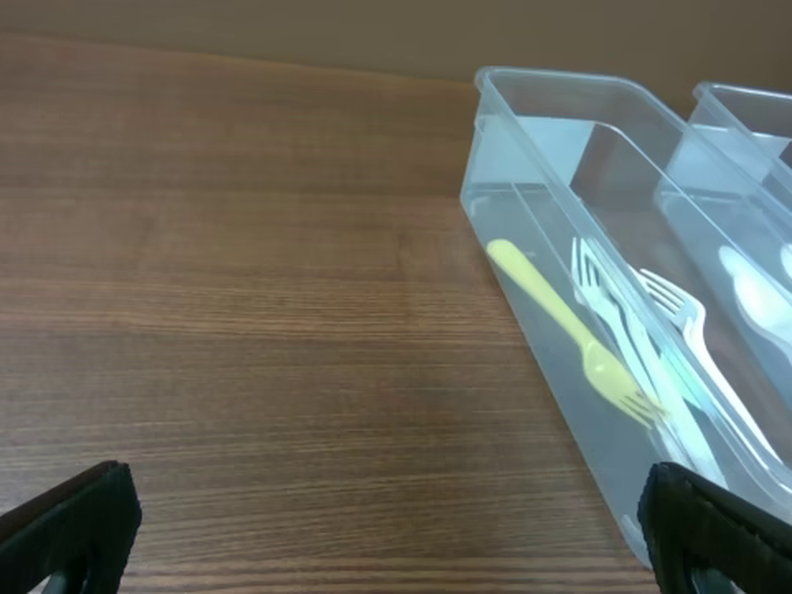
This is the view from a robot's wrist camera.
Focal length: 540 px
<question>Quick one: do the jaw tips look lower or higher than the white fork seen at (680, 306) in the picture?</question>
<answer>Lower</answer>
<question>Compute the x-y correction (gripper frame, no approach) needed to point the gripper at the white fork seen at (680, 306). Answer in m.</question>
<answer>0.197 meters to the right; 0.094 meters down</answer>
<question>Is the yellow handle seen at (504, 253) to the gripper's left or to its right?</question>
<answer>Right</answer>
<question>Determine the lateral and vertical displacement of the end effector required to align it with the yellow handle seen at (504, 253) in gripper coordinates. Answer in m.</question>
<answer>0.073 meters to the right; 0.058 meters down</answer>
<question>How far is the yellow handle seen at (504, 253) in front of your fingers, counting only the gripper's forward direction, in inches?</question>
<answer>Approximately 10.3 inches</answer>
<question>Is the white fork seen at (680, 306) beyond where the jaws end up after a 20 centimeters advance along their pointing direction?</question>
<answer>Yes</answer>
